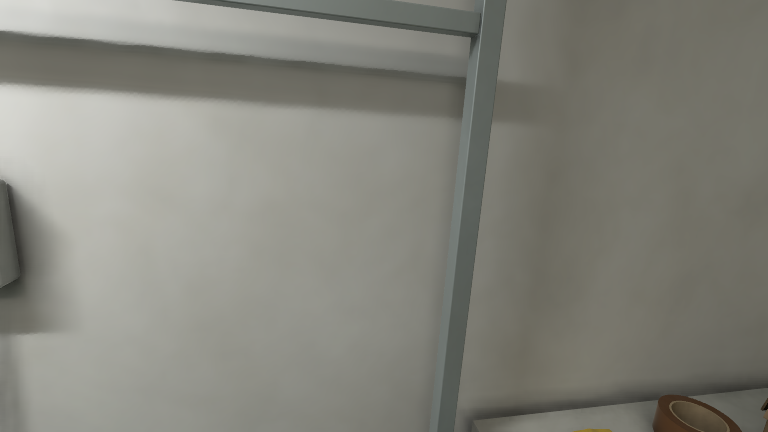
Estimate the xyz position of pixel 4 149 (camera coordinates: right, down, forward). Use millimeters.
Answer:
(-460, -81, 460)

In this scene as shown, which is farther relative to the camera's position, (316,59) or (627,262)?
(627,262)

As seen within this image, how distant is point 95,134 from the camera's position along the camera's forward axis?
47.6 cm

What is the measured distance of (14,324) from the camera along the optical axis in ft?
1.664

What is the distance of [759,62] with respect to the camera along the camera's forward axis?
0.659m

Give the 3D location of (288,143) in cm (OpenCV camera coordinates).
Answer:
(-13.2, -10.1, 52.7)

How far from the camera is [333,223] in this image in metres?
0.566

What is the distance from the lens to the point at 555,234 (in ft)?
2.141

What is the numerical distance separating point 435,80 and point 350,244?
0.893 ft

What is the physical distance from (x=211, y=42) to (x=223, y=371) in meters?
0.471

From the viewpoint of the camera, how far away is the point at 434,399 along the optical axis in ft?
1.982

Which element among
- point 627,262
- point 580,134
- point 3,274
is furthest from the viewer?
point 627,262

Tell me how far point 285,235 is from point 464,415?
1.549 ft

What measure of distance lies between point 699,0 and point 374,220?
24.71 inches

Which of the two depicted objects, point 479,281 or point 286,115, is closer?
point 286,115

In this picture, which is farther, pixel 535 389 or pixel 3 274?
pixel 535 389

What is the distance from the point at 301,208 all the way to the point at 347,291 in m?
0.151

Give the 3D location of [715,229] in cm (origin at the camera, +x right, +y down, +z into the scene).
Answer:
(63.3, 2.6, 72.5)

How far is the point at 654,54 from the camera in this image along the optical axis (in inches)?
24.13

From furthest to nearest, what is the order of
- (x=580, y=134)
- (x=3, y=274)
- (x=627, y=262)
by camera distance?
(x=627, y=262) → (x=580, y=134) → (x=3, y=274)

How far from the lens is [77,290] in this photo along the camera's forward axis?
514mm

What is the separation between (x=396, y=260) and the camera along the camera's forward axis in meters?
0.602

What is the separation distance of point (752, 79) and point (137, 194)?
1005 millimetres
